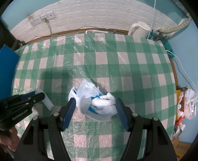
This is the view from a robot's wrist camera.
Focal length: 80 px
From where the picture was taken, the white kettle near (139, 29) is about 421 mm away.
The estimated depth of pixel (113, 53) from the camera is 193 mm.
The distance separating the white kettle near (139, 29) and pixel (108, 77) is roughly 544 mm.
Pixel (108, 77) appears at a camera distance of 183 mm.
